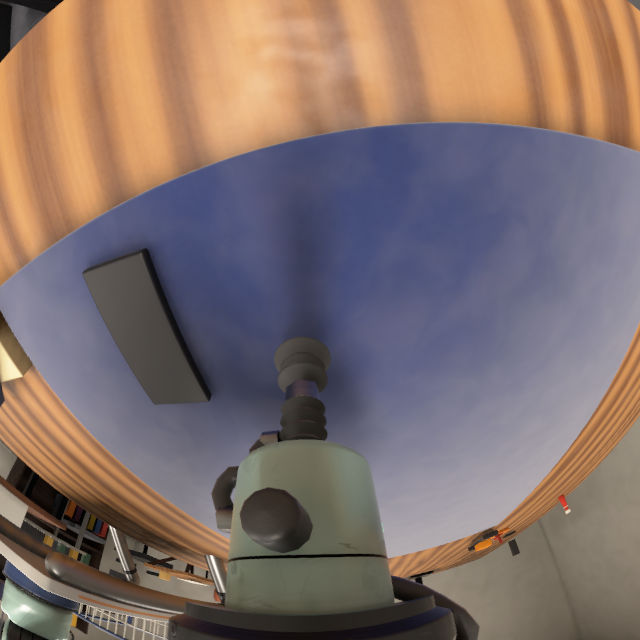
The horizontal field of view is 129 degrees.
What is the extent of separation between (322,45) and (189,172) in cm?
9.1

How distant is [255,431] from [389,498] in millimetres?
222

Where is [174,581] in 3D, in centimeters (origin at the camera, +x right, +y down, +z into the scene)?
(-237.9, 427.6, 280.1)

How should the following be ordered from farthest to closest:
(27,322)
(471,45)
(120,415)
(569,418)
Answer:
(569,418), (120,415), (27,322), (471,45)

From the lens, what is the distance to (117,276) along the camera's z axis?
12.7 cm

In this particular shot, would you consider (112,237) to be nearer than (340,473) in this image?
No

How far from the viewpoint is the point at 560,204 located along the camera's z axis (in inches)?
4.86

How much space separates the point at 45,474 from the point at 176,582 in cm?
493.5

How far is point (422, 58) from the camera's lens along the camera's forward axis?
0.095 meters

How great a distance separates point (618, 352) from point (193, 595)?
17.773ft

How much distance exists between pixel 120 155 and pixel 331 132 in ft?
0.378

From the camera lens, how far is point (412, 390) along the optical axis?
196 millimetres

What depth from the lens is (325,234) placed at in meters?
0.133

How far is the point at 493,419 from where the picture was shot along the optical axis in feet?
0.760

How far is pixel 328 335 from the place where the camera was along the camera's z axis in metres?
0.165

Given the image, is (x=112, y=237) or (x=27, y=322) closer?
(x=112, y=237)

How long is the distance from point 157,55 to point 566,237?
0.268m

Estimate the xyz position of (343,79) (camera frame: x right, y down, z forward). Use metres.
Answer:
(0.011, -0.116, 0.103)

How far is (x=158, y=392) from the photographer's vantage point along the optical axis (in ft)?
0.571

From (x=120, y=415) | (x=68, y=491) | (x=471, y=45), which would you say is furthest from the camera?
(x=68, y=491)

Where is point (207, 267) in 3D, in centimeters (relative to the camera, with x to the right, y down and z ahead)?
(-5.8, -2.7, 13.8)

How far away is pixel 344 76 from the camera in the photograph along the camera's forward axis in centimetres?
10.2

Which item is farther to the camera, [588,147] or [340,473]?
[588,147]
